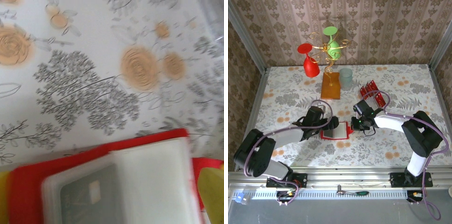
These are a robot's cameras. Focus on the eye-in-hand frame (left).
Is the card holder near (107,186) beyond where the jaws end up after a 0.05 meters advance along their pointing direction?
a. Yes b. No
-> b
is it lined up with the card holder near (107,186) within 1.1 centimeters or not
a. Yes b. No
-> b
